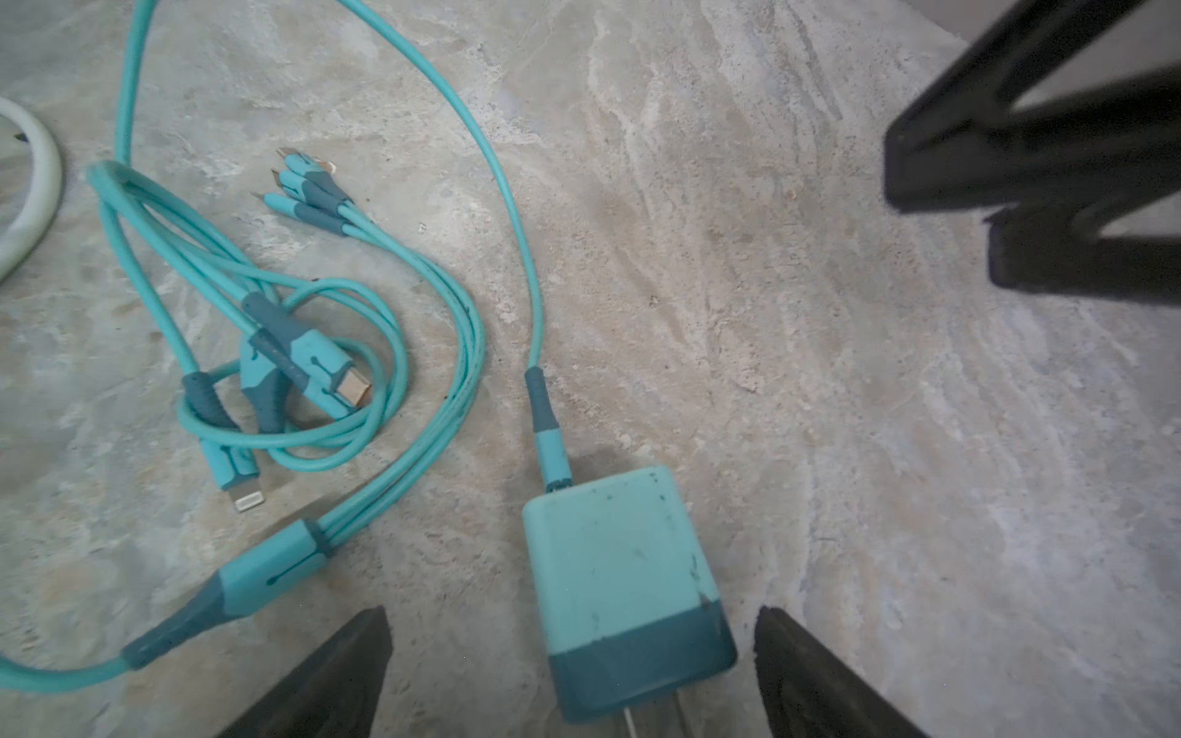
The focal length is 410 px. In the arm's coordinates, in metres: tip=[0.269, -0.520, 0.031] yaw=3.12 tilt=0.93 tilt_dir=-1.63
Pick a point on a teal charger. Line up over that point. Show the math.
Teal charger: at (629, 601)
Going straight down, the gripper lands at: (567, 631)
Gap right in the picture ≈ 0.014 m
Gap up in the picture ≈ 0.005 m
Picture right, in the arm's axes = (cos(yaw), sin(yaw)) = (cos(3.12), sin(3.12)) = (-1.000, 0.022)
Picture up, in the arm's axes = (-sin(yaw), cos(yaw)) = (-0.022, -1.000)
Move = gap right × picture right + gap up × picture up = 0.014 × (-1.000, 0.022) + 0.005 × (-0.022, -1.000) = (-0.014, -0.005) m
Goal = tip + move = (0.269, -0.520) + (-0.014, -0.005) = (0.255, -0.525) m
Length of the move = √((-0.014)² + (-0.005)²) = 0.015 m
Lined up before moving (within 0.02 m)? 0.015 < 0.02, so yes
